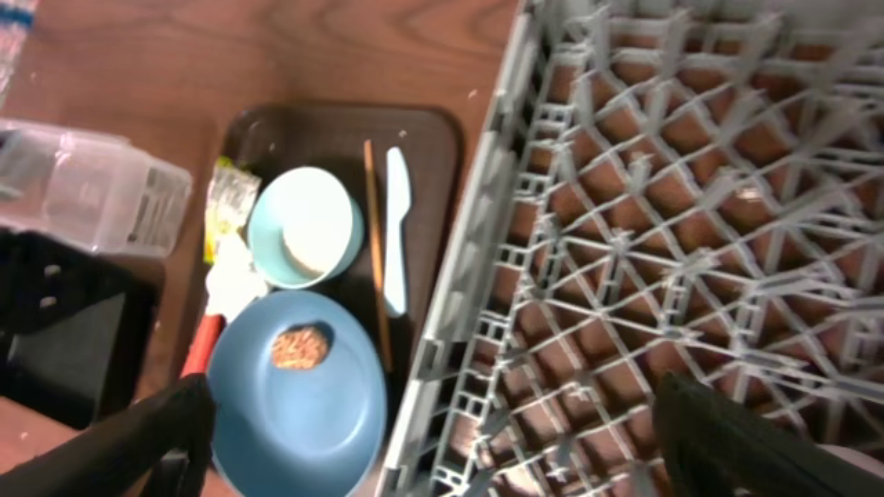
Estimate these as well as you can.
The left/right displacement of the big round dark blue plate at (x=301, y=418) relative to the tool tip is 14.1cm to the left.
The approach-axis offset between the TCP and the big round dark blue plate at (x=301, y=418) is 26.9cm.
